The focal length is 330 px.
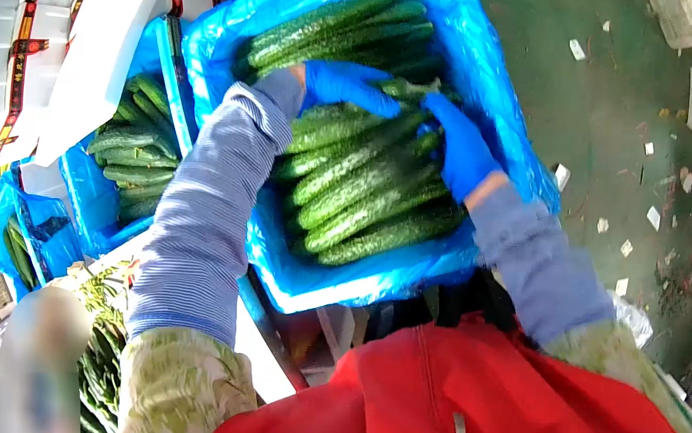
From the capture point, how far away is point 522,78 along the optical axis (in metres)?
1.039

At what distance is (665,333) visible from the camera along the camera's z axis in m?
1.093

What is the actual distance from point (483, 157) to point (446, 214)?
0.411 feet

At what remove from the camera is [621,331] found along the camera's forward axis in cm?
18.3

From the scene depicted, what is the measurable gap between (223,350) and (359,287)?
0.814ft

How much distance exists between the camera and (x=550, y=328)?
23.6cm

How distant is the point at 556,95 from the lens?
1029mm

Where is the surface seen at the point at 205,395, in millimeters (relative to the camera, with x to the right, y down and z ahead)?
(-88, 101, 159)

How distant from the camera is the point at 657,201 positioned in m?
1.006

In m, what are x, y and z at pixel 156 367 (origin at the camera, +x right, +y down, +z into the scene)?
(-0.124, 0.089, 0.163)

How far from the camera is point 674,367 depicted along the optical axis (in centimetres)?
110.1

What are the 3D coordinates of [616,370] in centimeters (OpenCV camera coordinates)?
(19.4, 11.0, 15.5)

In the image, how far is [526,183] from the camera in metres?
0.352

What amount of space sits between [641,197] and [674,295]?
0.712 meters

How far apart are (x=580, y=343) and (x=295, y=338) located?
2.580ft

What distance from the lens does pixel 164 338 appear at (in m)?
0.179

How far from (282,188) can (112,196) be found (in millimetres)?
531
